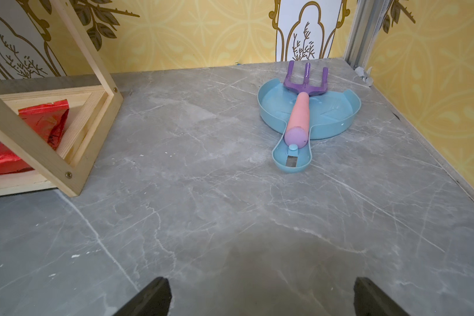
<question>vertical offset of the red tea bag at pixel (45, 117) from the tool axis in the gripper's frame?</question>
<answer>4.4 centimetres up.</answer>
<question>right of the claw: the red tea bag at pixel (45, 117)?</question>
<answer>Nope.</answer>
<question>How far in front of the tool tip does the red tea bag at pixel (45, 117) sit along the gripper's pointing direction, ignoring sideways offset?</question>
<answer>Approximately 16.0 centimetres.</answer>
